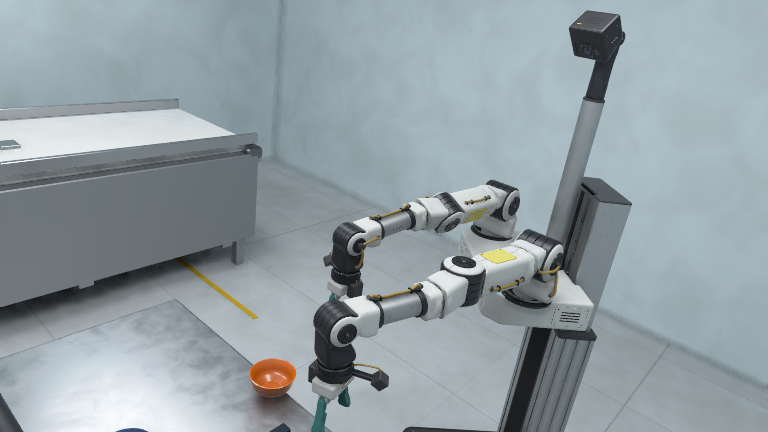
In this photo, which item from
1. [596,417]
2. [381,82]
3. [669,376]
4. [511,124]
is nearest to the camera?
[596,417]

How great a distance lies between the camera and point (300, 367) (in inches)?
100.86

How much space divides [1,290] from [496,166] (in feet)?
9.497

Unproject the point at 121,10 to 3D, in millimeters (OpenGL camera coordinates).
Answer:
(-1882, 1474, -3845)

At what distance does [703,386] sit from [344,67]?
3373 mm

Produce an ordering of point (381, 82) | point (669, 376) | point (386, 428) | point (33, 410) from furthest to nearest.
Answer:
point (381, 82)
point (669, 376)
point (386, 428)
point (33, 410)

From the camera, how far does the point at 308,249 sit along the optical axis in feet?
12.112

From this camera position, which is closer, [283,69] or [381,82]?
[381,82]

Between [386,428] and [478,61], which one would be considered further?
[478,61]

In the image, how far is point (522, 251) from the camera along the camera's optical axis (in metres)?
1.192

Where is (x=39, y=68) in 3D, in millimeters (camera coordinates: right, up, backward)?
(-2308, 988, -3593)

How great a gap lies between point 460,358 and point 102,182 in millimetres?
1965

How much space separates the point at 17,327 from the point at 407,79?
114.56 inches

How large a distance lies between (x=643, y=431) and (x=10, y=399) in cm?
246.5

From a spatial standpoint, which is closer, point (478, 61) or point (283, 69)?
point (478, 61)

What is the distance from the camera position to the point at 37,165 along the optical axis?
7.585 feet

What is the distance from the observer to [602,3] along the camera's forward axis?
119.98 inches

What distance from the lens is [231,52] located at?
461.5 centimetres

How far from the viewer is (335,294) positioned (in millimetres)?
1237

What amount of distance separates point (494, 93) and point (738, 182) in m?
1.521

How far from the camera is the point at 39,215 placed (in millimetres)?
2375

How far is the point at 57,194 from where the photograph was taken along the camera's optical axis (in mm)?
2401

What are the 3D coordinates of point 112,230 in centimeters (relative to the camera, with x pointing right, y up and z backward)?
(-134.3, -7.2, -265.3)
